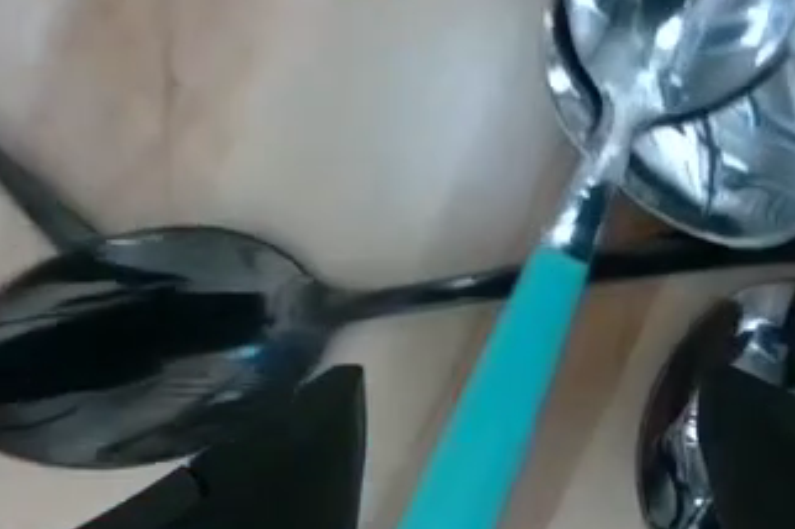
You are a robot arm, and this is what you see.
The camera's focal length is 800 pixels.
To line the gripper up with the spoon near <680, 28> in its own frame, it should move 0.026 meters right and 0.047 meters up.
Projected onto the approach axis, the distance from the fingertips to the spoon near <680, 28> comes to 0.042 meters.
